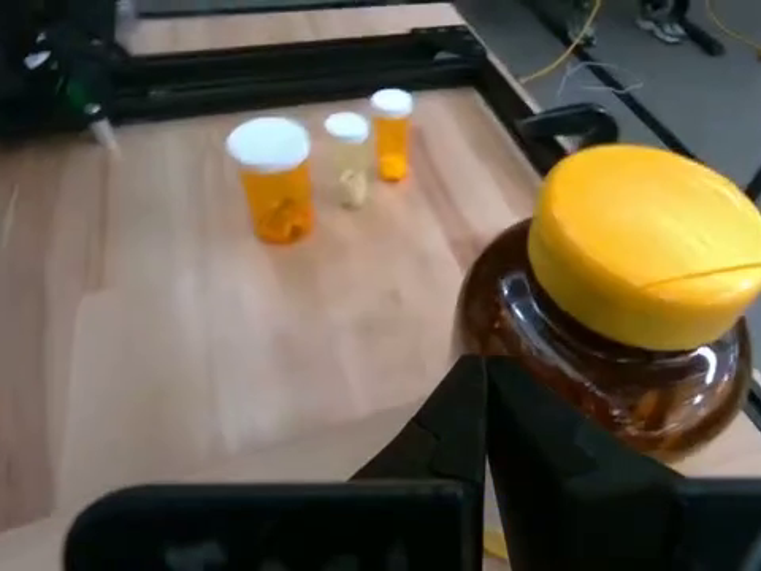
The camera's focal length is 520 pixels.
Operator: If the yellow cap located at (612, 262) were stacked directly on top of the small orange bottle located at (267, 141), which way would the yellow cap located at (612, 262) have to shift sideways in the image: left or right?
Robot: left
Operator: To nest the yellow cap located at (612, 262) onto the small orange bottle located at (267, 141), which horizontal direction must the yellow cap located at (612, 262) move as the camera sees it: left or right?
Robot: left
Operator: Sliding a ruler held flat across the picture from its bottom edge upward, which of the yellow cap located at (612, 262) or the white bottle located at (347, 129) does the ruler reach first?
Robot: the yellow cap
